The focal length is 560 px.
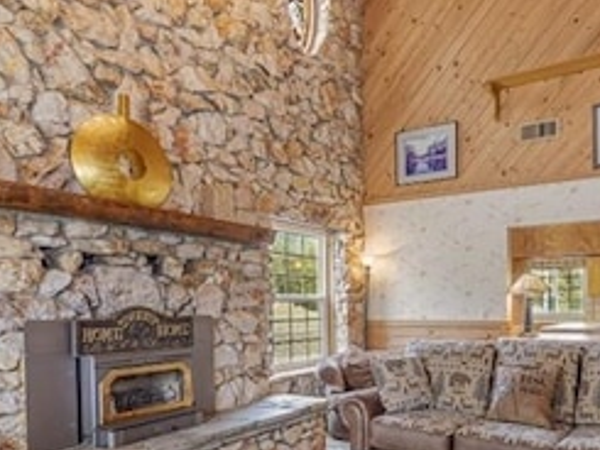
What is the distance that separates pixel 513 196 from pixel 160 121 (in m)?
3.22

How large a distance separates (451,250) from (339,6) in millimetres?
2672

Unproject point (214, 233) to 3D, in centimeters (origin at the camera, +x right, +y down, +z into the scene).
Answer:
(-50, 10, 392)

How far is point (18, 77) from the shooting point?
341cm

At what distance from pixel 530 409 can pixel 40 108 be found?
3187 mm

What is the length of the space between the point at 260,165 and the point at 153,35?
1.20m

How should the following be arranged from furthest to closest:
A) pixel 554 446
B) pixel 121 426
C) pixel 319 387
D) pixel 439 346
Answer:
pixel 319 387, pixel 439 346, pixel 121 426, pixel 554 446

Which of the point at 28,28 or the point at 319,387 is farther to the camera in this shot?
the point at 319,387

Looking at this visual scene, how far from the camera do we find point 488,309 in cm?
535

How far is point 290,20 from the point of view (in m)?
5.38

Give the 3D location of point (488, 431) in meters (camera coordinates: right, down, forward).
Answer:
(1.11, 1.21, 2.98)

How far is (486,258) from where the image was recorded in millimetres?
5419

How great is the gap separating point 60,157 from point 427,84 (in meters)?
3.74

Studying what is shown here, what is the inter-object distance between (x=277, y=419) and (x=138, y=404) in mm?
902

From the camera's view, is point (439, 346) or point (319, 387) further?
point (319, 387)

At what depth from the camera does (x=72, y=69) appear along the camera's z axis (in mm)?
3635

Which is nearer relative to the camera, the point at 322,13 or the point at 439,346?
the point at 439,346

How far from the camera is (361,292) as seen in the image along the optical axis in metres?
5.98

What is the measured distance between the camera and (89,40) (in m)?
3.74

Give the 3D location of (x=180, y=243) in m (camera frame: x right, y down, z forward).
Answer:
(-0.70, 0.17, 3.86)

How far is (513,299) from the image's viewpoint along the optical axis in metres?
5.29

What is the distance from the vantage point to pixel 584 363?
3.18 metres

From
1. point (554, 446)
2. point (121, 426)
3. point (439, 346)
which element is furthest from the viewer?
point (439, 346)
